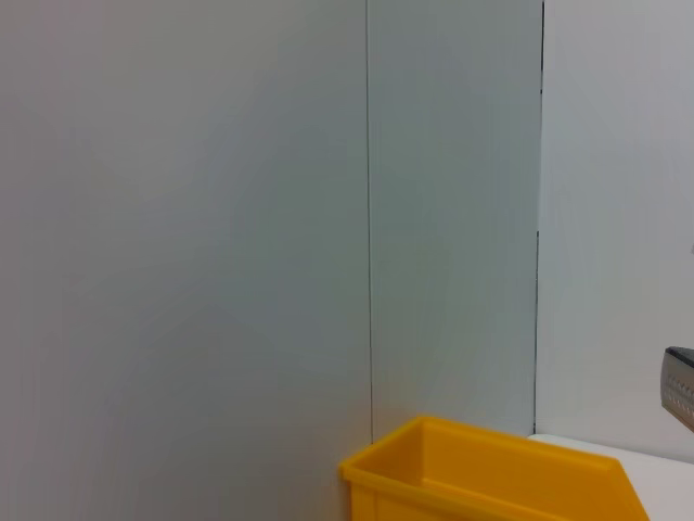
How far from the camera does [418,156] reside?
0.60 m

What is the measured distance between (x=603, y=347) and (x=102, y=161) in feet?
2.34

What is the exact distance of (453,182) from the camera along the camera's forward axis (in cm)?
66.8

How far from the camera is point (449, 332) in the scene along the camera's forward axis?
0.69 metres

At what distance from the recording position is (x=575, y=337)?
874 millimetres

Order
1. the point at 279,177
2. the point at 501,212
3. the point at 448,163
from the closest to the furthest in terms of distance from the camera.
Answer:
1. the point at 279,177
2. the point at 448,163
3. the point at 501,212

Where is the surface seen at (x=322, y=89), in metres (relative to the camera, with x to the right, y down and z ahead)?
(-0.012, -0.127, 0.483)

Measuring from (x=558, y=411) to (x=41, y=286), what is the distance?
2.474 feet

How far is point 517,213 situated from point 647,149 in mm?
167

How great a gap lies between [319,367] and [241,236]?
0.443 ft

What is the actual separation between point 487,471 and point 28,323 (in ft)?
1.41

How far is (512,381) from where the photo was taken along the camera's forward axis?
84.1 centimetres

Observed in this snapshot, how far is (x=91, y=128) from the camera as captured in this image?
33.4 cm

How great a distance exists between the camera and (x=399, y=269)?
1.946ft

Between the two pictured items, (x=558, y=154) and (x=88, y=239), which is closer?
(x=88, y=239)

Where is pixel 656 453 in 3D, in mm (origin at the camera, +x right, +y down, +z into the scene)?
(402, 241, 844)

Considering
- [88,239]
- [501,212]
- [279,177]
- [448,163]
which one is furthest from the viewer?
[501,212]

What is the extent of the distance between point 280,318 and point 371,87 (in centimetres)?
20.6

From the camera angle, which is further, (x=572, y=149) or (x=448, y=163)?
(x=572, y=149)

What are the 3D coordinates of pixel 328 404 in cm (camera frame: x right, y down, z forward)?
(-0.9, 11.1, 51.7)

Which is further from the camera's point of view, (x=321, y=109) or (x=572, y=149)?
(x=572, y=149)

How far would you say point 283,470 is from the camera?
478 millimetres

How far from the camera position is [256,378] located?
0.45 meters
